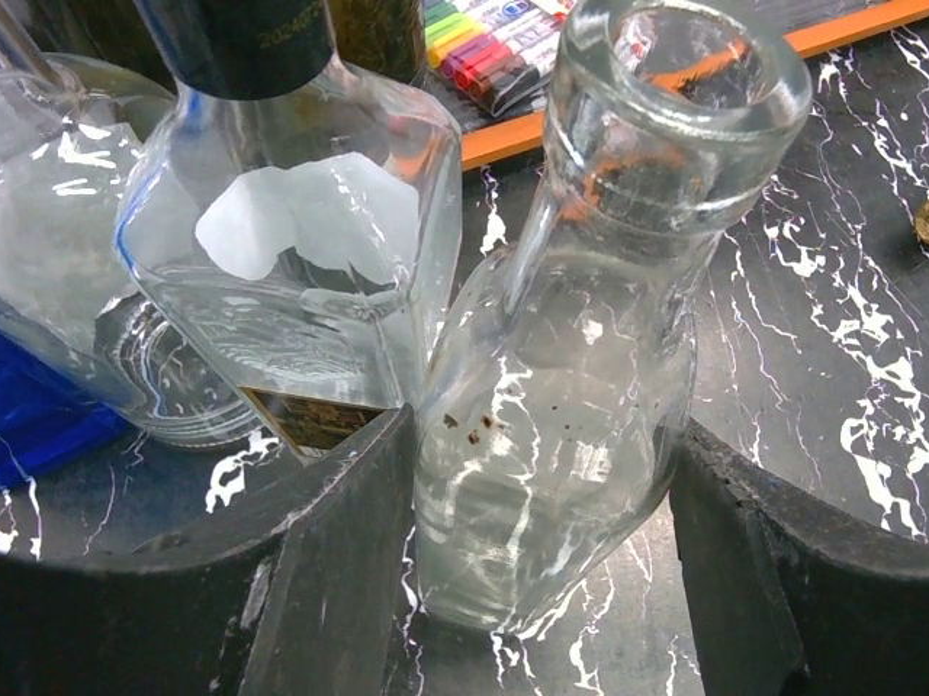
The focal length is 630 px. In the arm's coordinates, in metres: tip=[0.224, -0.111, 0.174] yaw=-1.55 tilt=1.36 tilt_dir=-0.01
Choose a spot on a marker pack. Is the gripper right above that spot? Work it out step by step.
Marker pack: pixel (491, 36)
Where the gripper would land: (540, 428)
Offset right in the image ≈ -0.019 m
Offset up in the image ≈ 0.307 m
Image right, in the arm's axes = (cos(yaw), sin(yaw)) = (cos(-1.55), sin(-1.55)) = (0.021, -1.000)
Image up, in the arm's axes = (-sin(yaw), cos(yaw)) = (1.000, 0.021)
Move = offset right × image right + offset up × image up = -0.019 × (0.021, -1.000) + 0.307 × (1.000, 0.021) = (0.307, 0.025) m
Target = tip + move = (0.224, -0.111) + (0.307, 0.025) = (0.531, -0.086) m
Length of the move = √(0.307² + 0.025²) = 0.308 m
Lined up (within 0.02 m)? 0.308 ≥ 0.02, so no
